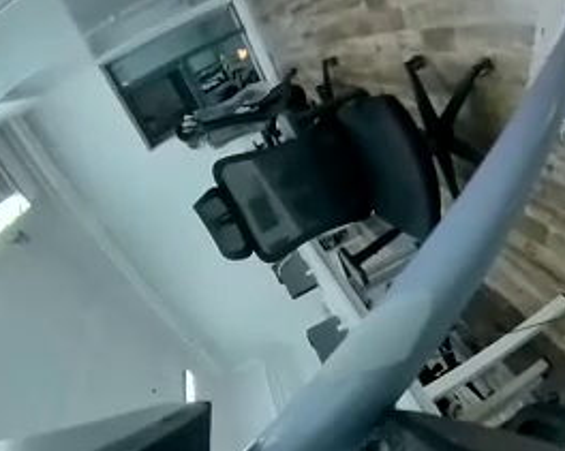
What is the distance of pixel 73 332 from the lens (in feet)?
11.436

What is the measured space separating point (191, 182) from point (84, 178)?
1414 millimetres

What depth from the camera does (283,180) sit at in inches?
59.51

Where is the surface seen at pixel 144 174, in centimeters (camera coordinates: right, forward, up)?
(-181.0, 408.1, 69.1)

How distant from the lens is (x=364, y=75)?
2.026 m

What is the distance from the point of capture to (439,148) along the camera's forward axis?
4.398 feet

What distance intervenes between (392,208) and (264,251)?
2.183ft

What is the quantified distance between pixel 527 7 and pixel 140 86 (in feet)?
13.939

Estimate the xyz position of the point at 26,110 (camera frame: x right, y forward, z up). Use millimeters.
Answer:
(-3030, 3216, 1425)

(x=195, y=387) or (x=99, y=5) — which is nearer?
(x=99, y=5)

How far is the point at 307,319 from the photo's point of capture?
5.883 m

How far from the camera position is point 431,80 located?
1424 mm

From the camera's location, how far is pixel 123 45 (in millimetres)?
3418

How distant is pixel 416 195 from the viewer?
112.1 cm

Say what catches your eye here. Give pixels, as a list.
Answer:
- pale pole (454, 238)

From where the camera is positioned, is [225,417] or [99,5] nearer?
[99,5]

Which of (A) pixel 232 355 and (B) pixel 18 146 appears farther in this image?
(A) pixel 232 355

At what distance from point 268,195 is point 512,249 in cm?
123.3
